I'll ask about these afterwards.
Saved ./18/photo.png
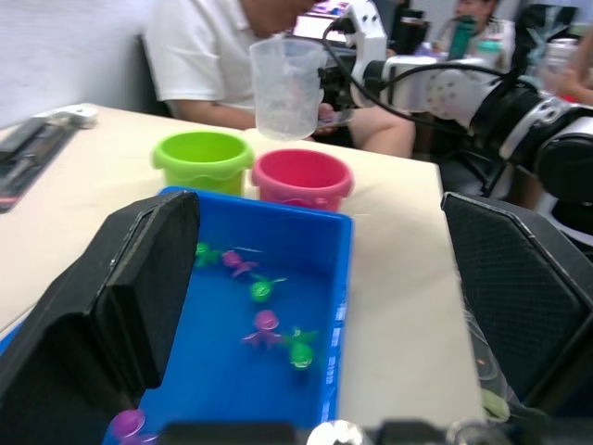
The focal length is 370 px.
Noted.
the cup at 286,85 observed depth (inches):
15
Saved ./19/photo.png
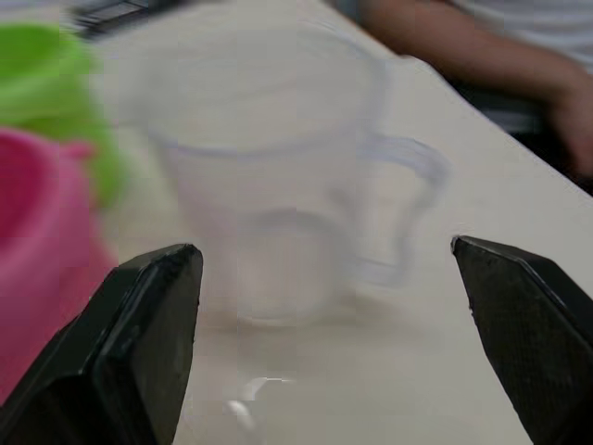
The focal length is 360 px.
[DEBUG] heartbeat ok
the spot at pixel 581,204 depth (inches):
8
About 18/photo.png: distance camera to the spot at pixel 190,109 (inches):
32
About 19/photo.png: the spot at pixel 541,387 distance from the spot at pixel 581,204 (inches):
7
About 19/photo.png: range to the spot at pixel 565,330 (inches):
2
